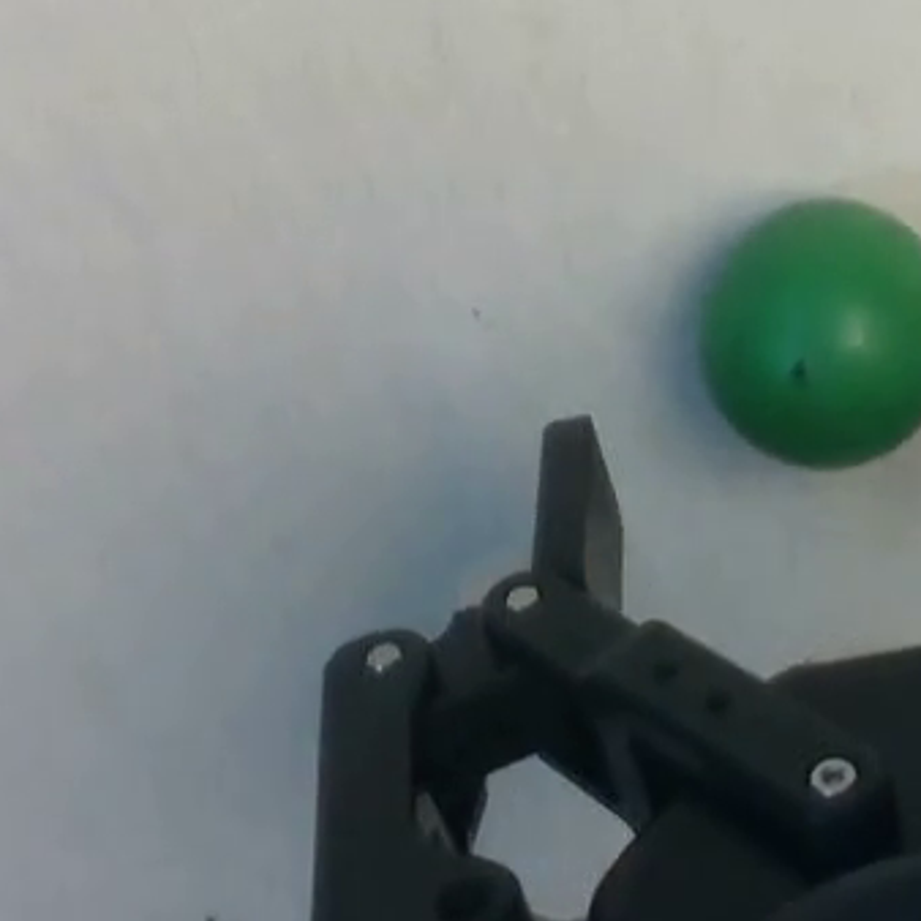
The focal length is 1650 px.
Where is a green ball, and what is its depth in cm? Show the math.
Location: (832, 309)
Edge pixels: (772, 450), (889, 216)
Apparent span = sqrt((889 - 772)**2 + (450 - 216)**2) = 262 px
Physical span ~ 4.2 cm
Distance = focal length * physical span / apparent span = 1650 * 4.2 / 262 = 26.5 cm
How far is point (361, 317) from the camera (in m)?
0.294
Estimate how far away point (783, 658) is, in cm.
34.1
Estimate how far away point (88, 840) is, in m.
0.352
